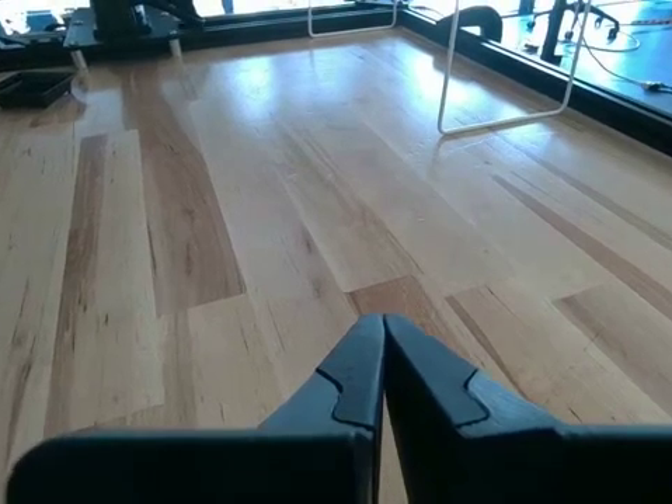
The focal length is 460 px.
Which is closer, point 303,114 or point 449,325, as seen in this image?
point 449,325

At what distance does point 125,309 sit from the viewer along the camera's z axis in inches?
8.74

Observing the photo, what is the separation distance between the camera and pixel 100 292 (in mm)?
232

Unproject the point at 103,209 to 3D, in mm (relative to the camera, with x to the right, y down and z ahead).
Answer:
(-147, -27, 292)

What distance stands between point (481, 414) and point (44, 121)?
459mm

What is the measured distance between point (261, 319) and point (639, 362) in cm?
16.6

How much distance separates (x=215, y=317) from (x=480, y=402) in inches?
6.73

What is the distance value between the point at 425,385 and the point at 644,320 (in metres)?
0.190

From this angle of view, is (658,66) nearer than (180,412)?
No

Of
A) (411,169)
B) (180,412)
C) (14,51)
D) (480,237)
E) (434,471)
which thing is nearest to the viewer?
(434,471)

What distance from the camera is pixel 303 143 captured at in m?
0.359

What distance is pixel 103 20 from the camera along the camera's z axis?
52.6 cm

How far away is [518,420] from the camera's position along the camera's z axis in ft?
0.194

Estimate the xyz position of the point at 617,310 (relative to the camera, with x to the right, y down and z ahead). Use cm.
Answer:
(13.4, 2.8, 21.4)

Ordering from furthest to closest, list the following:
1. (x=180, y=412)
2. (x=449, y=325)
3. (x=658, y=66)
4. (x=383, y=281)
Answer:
(x=658, y=66)
(x=383, y=281)
(x=449, y=325)
(x=180, y=412)

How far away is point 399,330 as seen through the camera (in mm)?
94

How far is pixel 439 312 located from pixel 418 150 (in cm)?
16.8

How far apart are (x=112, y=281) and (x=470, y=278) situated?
0.606ft

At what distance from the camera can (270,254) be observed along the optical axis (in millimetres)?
253

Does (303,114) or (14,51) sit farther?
(14,51)

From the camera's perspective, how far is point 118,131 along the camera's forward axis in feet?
1.260

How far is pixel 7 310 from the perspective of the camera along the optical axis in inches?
8.77

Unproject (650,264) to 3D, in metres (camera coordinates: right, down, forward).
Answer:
(0.168, 0.007, 0.239)
